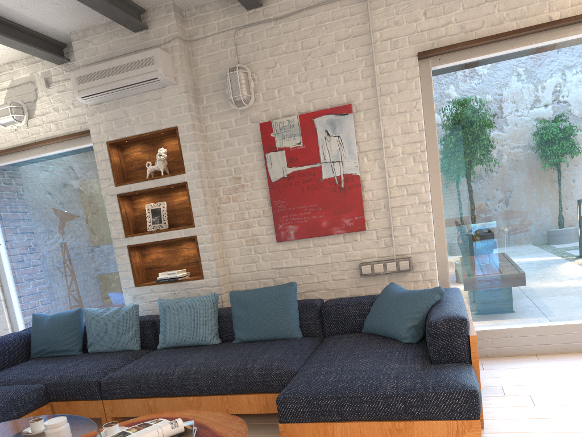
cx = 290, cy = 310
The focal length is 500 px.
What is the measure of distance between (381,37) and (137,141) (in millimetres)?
2158

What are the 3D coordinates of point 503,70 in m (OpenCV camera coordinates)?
(1.51, -1.71, 3.53)

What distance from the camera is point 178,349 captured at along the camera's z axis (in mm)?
3815

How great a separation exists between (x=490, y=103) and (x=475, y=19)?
56cm

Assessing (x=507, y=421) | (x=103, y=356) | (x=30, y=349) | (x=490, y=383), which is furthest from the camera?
(x=30, y=349)

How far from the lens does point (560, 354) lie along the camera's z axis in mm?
3744

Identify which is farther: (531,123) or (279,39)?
(279,39)

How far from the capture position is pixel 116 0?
3592 millimetres

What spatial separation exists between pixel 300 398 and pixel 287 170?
2.12 m

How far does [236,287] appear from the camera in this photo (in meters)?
4.34

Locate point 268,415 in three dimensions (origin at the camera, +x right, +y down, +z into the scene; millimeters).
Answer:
(-153, 709, 3380)

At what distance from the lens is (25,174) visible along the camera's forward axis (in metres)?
4.81

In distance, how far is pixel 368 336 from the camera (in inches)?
134

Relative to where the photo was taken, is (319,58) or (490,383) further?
(319,58)

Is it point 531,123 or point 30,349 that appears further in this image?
point 30,349

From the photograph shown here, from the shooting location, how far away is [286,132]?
3904mm

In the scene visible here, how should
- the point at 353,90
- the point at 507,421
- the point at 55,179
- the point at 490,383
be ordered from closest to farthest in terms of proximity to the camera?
1. the point at 507,421
2. the point at 490,383
3. the point at 353,90
4. the point at 55,179

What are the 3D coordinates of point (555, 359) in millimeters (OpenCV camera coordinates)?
(1940, 359, 3641)

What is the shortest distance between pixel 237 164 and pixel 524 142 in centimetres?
220

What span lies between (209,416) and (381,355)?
1.12 metres

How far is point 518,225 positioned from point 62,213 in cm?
406

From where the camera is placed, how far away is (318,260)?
4.08 m

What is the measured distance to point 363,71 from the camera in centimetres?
369
